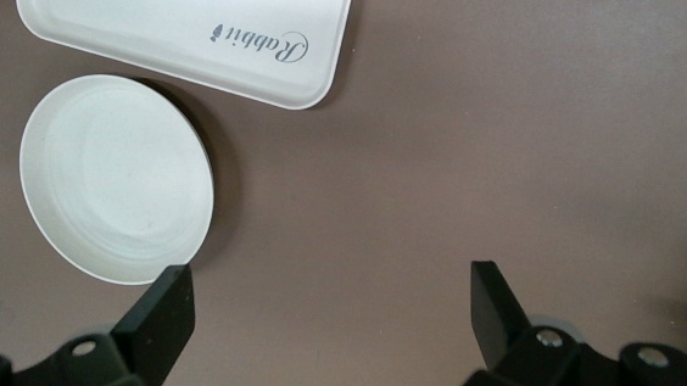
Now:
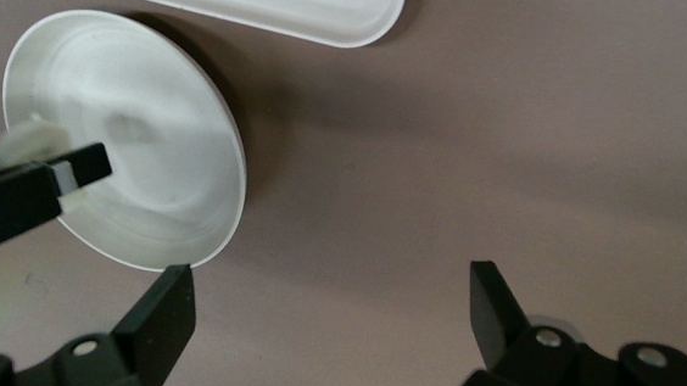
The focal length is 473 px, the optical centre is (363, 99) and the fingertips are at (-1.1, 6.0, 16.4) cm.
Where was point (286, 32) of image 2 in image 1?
[252, 97]
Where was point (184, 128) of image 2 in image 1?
[166, 166]
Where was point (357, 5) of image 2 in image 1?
[302, 81]
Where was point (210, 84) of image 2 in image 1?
[192, 132]
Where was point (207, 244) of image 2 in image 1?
[175, 259]
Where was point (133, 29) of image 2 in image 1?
[137, 90]
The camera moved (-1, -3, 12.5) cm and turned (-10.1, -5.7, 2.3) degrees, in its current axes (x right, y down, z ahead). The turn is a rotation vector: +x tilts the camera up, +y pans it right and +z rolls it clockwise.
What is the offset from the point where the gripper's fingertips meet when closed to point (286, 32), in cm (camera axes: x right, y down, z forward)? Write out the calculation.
Match in image 1: (252, 97)
Lens distortion: small
Without the rotation = (252, 97) rotated by (10.1, 5.7, -2.3) degrees = (298, 17)
Disparity in y = 17 - 32 = -15 px
Pixels from centre = 17 - 99 = -82 px
Depth = (focal length * move down - pixels from centre * move ahead) / disparity = (473 * (-3) - (-82) * 12.5) / (-15) = (-1419 - (-1025)) / (-15) = -394 / (-15) = 26.3 cm
Right of the camera = (x - centre x) * depth / focal length = (286 - 363) * 26.3 / 473 = -4.3 cm
Down from the camera = (y - centre y) * depth / focal length = (32 - 99) * 26.3 / 473 = -3.7 cm
From the fingertips = (right, down, depth) - fingertips = (-4.3, -3.7, 26.3) - (-1.1, 6.0, 16.4) = (-3.2, -9.7, 9.9) cm
Between the fingers? no
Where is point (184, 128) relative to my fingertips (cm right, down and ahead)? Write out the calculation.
Match in image 1: (166, 166)
Lens distortion: small
Without the rotation = (166, 166) rotated by (10.1, 5.7, -2.3) degrees = (222, 88)
Disparity in y = 88 - 128 = -40 px
Pixels from centre = 88 - 99 = -11 px
Depth = (focal length * move down - pixels from centre * move ahead) / disparity = (473 * (-3) - (-11) * 12.5) / (-40) = (-1419 - (-137.5)) / (-40) = -1281.5 / (-40) = 32.0 cm
Right of the camera = (x - centre x) * depth / focal length = (184 - 363) * 32.0 / 473 = -12.1 cm
Down from the camera = (y - centre y) * depth / focal length = (128 - 99) * 32.0 / 473 = 2.0 cm
From the fingertips = (right, down, depth) - fingertips = (-12.1, 2.0, 32.0) - (-1.1, 6.0, 16.4) = (-11.0, -4.0, 15.6) cm
Between the fingers? no
